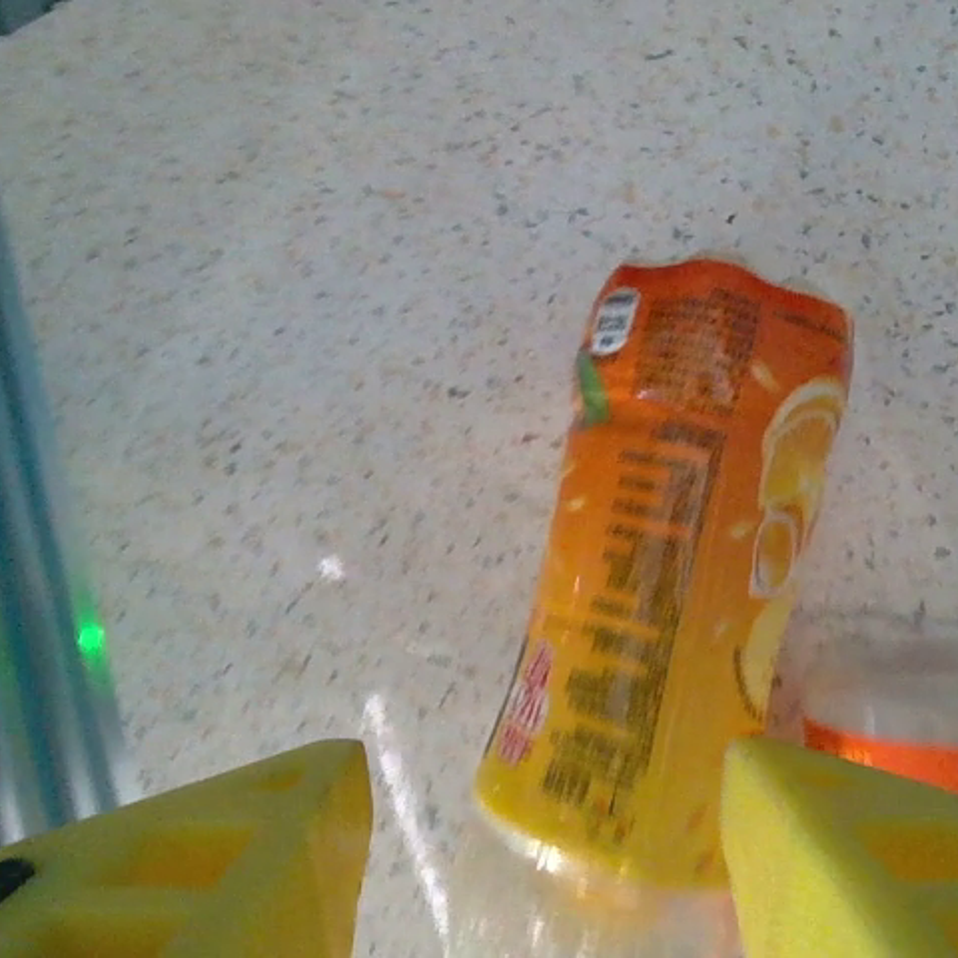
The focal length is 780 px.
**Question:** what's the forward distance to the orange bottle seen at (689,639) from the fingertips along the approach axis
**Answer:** around 0.055 m

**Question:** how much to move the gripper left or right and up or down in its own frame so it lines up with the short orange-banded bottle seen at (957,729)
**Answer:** right 0.074 m / down 0.027 m

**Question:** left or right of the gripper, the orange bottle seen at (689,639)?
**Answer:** right

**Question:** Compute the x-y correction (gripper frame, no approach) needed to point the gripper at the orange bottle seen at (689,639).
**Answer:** right 0.029 m / down 0.022 m

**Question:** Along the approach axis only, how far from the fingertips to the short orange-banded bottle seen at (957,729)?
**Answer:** around 0.036 m

